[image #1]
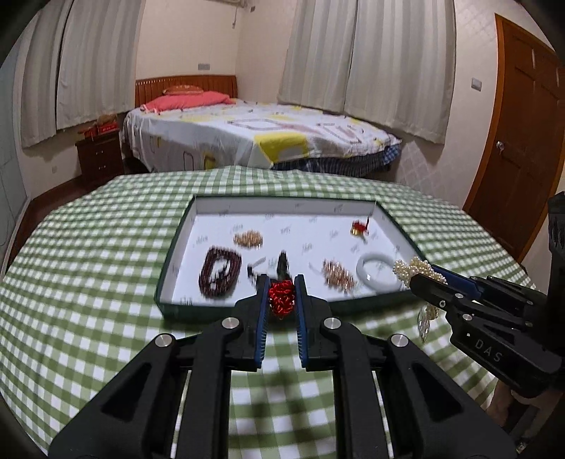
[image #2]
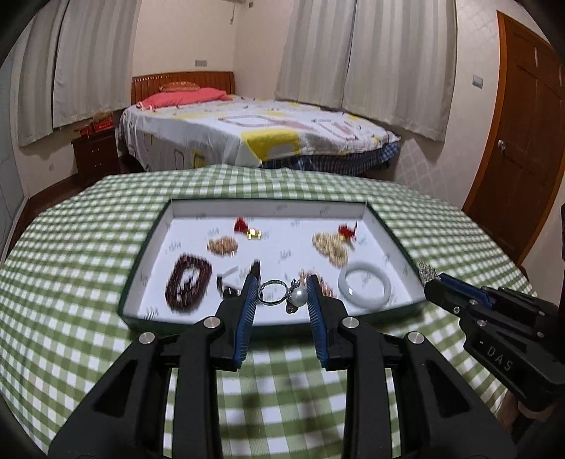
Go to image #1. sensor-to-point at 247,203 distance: 346 millimeters
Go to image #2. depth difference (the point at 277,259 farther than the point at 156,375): 219 millimeters
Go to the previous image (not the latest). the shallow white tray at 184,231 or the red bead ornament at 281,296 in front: The red bead ornament
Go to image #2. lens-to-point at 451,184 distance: 1255 millimeters
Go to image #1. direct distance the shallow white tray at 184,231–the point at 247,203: 115 millimeters
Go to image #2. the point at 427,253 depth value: 309 millimeters
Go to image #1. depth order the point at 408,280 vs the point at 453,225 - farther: The point at 453,225
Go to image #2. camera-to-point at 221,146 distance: 576 millimeters
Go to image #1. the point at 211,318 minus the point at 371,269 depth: -90 millimeters
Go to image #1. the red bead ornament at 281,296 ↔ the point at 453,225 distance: 525 millimeters
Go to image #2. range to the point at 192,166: 719 millimeters
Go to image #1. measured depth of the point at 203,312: 174 millimeters
